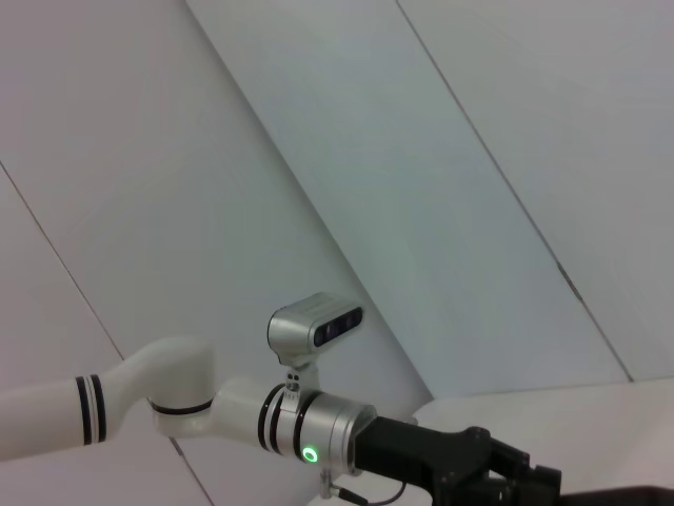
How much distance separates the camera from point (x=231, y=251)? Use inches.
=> About 40.3 inches.
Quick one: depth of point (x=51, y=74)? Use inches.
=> About 37.9 inches.
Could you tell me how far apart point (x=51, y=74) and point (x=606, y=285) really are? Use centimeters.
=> About 82.6 centimeters.
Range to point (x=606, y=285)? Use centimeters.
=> About 70.1 centimeters.
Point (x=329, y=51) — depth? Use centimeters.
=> About 86.0 centimeters.
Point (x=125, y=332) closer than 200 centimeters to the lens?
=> Yes.
